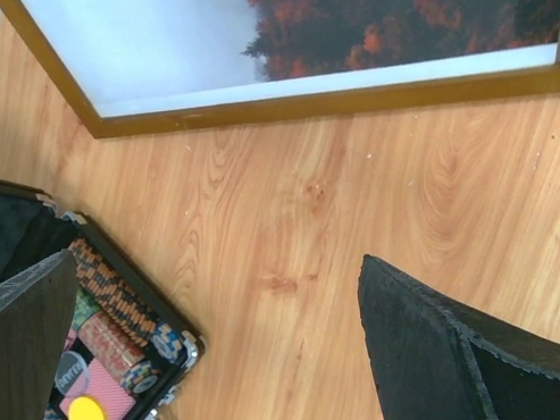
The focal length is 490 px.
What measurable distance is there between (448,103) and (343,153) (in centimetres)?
9.0

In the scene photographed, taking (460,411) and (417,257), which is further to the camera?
(417,257)

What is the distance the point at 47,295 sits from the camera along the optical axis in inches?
4.60

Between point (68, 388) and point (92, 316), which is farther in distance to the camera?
point (68, 388)

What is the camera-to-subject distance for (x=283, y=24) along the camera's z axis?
369 millimetres

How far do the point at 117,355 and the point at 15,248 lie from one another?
16.9 cm

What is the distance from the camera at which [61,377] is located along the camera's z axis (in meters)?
0.522

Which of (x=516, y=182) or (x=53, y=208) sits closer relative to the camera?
(x=516, y=182)

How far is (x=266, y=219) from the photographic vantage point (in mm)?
459

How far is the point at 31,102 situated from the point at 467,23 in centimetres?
46.3

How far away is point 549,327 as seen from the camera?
391 millimetres

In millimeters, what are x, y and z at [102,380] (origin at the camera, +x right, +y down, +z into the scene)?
(-189, 183, 505)

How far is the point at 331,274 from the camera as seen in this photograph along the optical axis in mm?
443

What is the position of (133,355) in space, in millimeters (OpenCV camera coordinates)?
(-146, 145, 474)

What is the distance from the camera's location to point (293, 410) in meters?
0.462

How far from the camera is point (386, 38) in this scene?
0.368 metres

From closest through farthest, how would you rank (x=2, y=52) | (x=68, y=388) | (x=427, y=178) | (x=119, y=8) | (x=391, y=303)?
1. (x=391, y=303)
2. (x=119, y=8)
3. (x=427, y=178)
4. (x=68, y=388)
5. (x=2, y=52)

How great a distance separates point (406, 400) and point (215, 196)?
374 millimetres

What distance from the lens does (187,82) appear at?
0.428 metres

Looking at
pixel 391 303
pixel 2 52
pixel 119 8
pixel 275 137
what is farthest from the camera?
pixel 2 52

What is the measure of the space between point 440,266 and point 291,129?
0.556 feet

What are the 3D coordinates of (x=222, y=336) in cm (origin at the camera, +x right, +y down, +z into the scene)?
(-5.8, 12.5, 48.2)

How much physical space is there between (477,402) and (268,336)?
15.41 inches
